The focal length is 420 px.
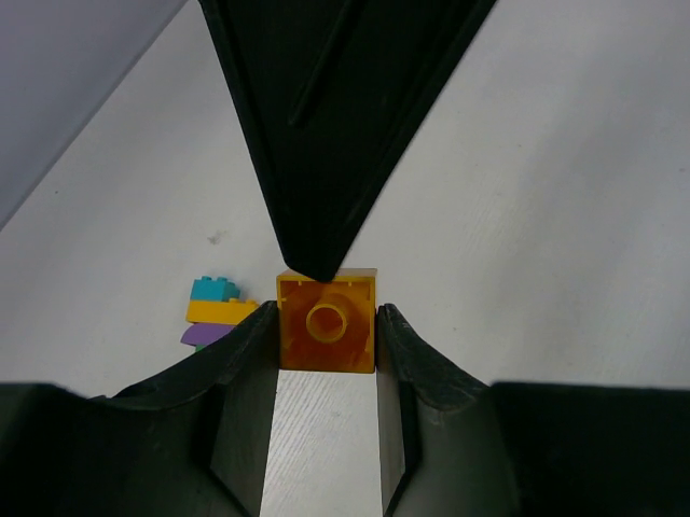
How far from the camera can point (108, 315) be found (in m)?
0.424

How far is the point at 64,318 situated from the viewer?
435mm

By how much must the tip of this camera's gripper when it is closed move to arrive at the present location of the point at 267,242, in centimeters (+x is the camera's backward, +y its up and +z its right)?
(-26.1, 3.9, -6.5)

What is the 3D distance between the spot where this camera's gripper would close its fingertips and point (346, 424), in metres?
0.221

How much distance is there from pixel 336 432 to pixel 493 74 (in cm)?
37.1

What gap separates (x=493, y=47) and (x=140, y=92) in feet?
1.372

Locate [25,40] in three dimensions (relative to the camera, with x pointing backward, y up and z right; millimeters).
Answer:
(-474, 255, -358)

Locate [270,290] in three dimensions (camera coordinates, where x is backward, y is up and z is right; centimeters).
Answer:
(-39.4, -2.3, -6.6)

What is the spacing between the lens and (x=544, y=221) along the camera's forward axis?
0.359 metres

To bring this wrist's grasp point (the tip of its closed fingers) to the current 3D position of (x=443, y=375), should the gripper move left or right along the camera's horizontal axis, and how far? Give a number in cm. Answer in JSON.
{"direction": "right", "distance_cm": 2.6}

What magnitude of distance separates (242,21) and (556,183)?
35.4 centimetres

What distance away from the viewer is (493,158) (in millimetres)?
389

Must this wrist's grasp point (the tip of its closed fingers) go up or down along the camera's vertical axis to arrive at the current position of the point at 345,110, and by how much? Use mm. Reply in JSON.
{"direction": "up", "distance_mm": 50}

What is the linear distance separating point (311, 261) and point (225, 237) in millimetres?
339

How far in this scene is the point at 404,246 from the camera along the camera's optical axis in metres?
0.380

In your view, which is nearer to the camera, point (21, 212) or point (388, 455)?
point (388, 455)

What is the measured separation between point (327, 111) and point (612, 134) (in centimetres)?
38.3

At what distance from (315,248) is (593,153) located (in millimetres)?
366

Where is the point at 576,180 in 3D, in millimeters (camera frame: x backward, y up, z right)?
(-365, 74, 206)

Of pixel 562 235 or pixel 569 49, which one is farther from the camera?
pixel 569 49

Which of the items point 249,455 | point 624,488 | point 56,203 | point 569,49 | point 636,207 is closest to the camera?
point 624,488

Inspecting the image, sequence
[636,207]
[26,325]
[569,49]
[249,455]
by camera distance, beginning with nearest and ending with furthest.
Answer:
[249,455] < [636,207] < [569,49] < [26,325]

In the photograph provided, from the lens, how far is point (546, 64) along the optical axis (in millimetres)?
410

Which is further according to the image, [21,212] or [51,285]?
[21,212]

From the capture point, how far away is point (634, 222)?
1.125ft

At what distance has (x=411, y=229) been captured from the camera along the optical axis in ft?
1.257

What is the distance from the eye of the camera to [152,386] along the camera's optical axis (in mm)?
77
